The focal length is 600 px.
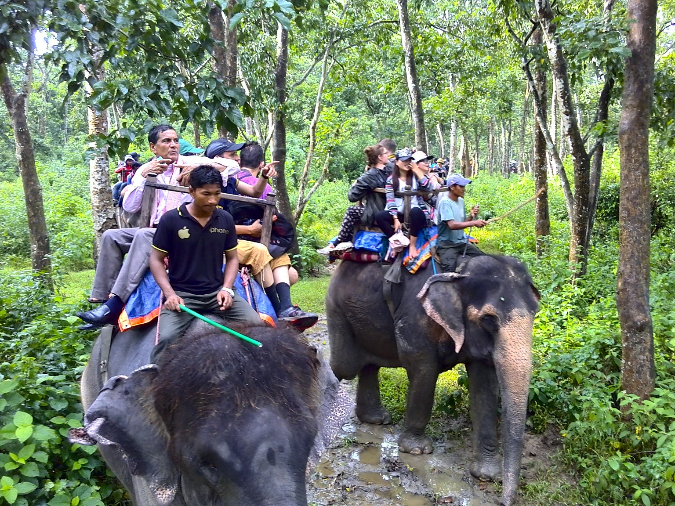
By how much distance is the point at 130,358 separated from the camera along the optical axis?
3.21 metres

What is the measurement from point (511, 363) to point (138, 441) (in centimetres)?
311

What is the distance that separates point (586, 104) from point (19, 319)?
1424 cm

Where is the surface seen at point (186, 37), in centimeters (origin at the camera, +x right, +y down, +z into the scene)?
(-137, -196, 542)

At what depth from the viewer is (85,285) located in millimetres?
10714

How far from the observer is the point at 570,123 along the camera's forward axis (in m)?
6.92

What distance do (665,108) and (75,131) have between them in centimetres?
3021

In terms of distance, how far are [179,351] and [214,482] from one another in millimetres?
525

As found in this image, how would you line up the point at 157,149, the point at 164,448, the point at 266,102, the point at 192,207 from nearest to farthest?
the point at 164,448 → the point at 192,207 → the point at 157,149 → the point at 266,102

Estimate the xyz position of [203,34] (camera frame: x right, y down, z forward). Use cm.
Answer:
(-91, -149, 407)

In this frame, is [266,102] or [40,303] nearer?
[40,303]

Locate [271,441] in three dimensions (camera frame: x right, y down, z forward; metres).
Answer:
(-0.22, 0.64, 2.02)

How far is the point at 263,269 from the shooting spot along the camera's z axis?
4.19m

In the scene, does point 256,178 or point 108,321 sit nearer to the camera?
point 108,321

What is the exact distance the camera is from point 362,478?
16.7 feet

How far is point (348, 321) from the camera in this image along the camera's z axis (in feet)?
21.2

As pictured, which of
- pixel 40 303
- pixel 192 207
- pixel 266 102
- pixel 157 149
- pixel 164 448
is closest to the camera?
pixel 164 448

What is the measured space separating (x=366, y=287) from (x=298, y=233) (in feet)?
23.2

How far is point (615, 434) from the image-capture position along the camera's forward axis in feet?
14.9

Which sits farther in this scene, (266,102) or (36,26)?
(266,102)

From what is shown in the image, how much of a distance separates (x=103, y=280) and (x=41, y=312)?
2.44m

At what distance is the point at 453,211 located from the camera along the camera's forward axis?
552 cm

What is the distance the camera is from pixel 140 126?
4384 millimetres
